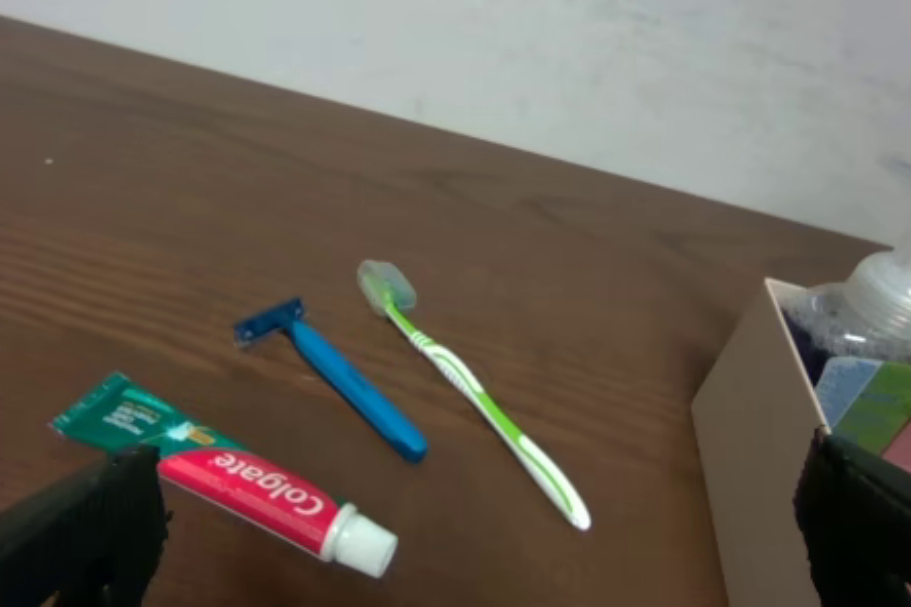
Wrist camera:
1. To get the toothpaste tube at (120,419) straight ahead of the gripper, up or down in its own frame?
down
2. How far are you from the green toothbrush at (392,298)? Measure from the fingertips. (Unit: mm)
roughly 287 mm
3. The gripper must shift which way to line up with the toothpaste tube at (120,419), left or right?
left
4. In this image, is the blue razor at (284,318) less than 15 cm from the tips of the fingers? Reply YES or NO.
NO
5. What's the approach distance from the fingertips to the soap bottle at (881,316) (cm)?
roughly 17.2 cm
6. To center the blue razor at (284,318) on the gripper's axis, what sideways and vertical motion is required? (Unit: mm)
left by 96 mm, down by 117 mm
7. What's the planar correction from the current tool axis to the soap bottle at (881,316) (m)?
right by 0.178 m, down by 0.083 m
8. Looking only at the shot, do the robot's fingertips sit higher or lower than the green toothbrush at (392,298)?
lower
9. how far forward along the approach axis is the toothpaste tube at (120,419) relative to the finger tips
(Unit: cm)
roughly 14.1 cm
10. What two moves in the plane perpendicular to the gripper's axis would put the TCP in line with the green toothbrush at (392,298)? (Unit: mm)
left by 44 mm, down by 125 mm
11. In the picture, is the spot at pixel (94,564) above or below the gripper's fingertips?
below
